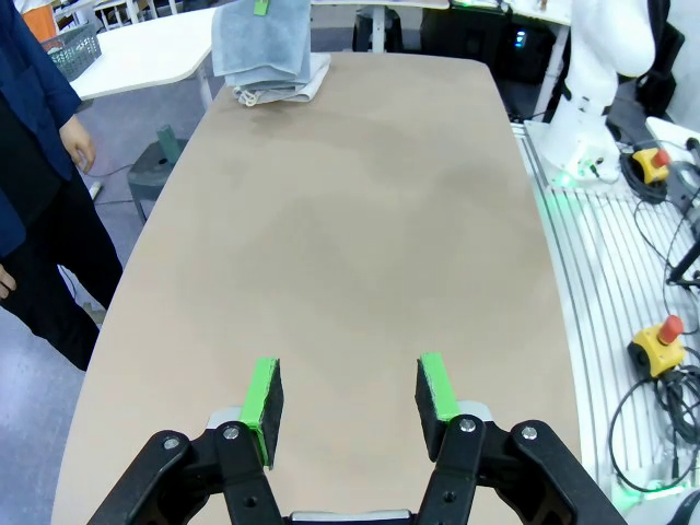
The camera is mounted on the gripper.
[INFO] the surface at (503, 240)-the surface at (346, 160) closer to camera: the surface at (503, 240)
[INFO] viewer distance to the surface at (14, 388): 126.9 cm
[INFO] nearer of the surface at (209, 238) and the surface at (346, 469): the surface at (346, 469)
[INFO] depth reading for the surface at (196, 329): 45.6 cm
[INFO] the surface at (494, 154) depth: 62.7 cm
[INFO] Euclidean the surface at (346, 469)–the surface at (209, 238): 35.7 cm
